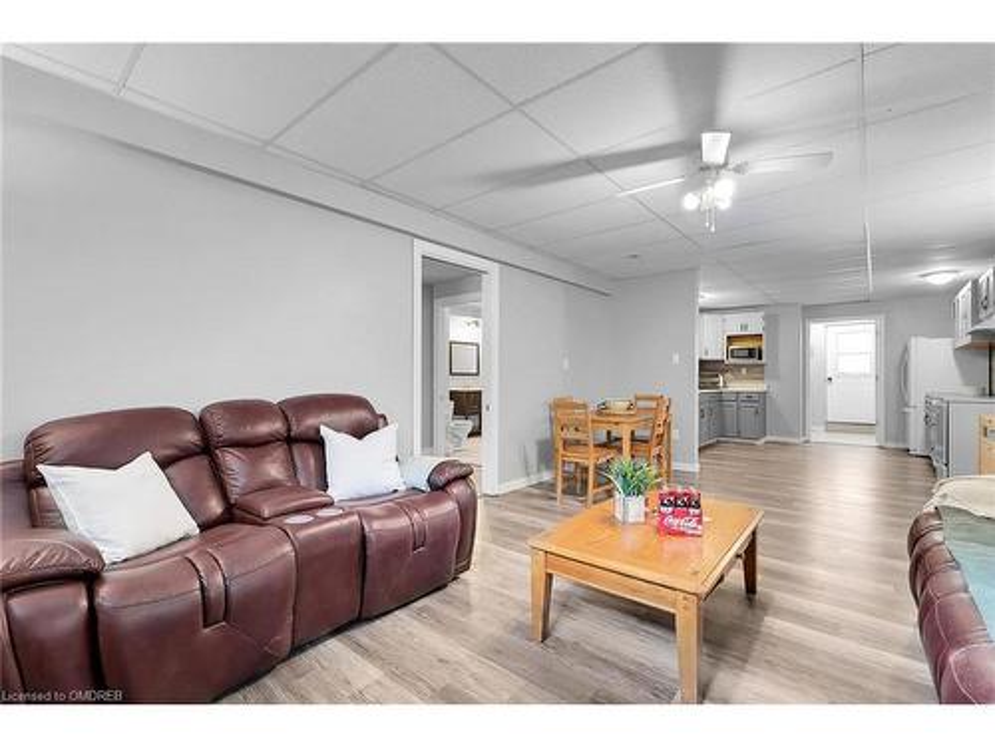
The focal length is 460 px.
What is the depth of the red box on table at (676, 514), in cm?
202.0
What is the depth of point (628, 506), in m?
2.148
